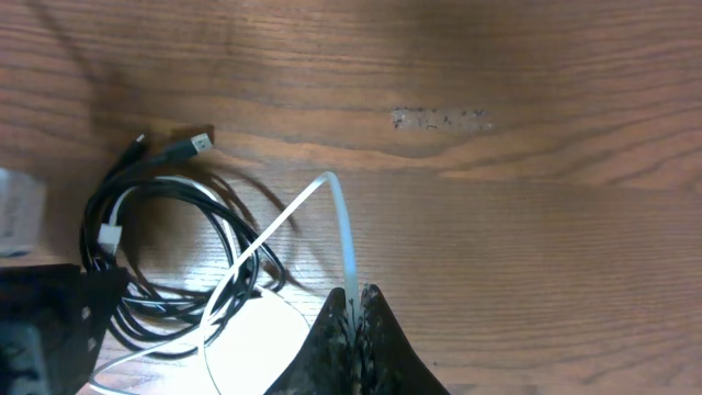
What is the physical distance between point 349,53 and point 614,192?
0.824 ft

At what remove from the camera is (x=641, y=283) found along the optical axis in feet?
1.024

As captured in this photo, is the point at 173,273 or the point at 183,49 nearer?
the point at 183,49

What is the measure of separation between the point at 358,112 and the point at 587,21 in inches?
7.74

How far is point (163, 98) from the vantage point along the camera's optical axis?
0.877 feet

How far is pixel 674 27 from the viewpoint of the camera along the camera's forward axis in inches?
11.21

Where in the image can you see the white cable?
(341, 229)

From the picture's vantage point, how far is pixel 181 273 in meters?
0.285

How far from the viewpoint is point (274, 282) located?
0.955ft

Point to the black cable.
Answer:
[165,258]

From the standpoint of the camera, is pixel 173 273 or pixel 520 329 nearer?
pixel 173 273

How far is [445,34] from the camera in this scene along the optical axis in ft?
0.900

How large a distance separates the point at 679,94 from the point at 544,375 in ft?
0.871

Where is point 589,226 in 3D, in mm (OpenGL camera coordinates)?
(207, -26, -302)

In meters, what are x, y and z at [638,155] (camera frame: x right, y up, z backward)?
(0.245, 0.034, -0.297)

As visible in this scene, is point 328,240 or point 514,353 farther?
point 514,353

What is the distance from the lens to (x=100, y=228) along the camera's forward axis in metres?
0.265

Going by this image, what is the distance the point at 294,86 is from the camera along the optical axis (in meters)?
0.272

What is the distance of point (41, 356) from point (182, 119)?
0.170 metres
